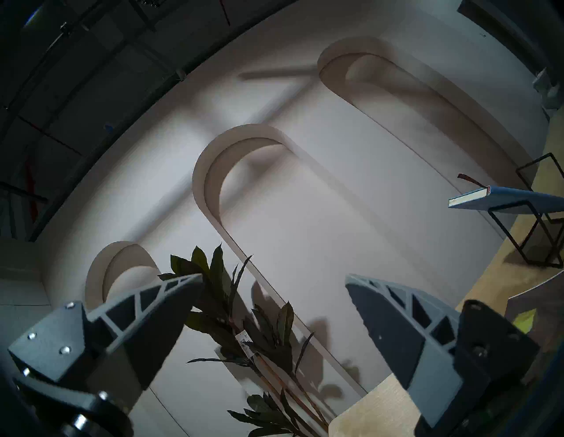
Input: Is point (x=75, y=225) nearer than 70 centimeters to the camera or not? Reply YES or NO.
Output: NO
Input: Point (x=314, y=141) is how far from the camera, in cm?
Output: 144.4 centimeters
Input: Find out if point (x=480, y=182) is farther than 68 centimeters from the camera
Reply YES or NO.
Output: YES
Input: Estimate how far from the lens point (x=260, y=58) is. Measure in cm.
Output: 170.2 centimeters
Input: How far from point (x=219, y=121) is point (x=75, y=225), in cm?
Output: 158.0 centimeters
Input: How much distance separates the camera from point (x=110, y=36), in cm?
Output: 214.0 centimeters
